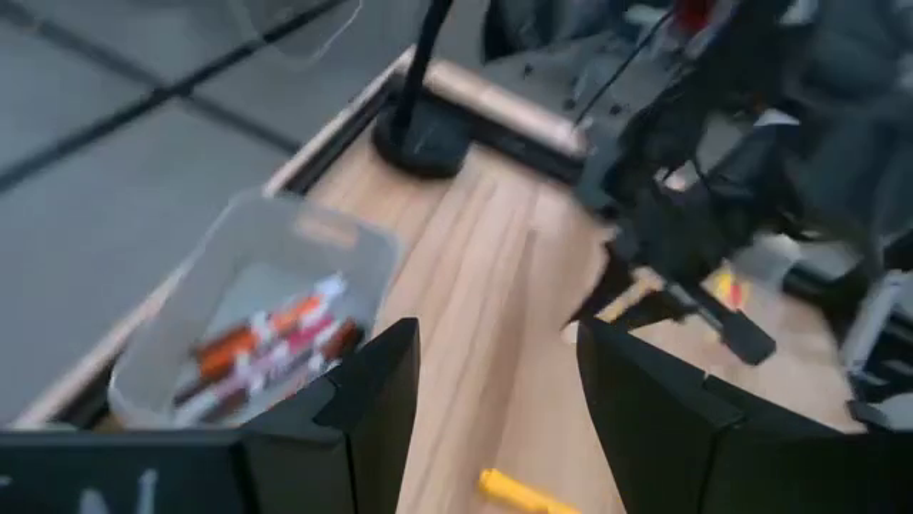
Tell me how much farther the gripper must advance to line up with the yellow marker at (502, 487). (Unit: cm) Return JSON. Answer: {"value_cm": 17.8}
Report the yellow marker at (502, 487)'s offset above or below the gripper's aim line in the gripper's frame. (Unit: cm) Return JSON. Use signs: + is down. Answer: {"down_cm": 23.0}
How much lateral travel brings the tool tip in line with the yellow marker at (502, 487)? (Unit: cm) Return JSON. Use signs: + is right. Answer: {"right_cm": 2.2}
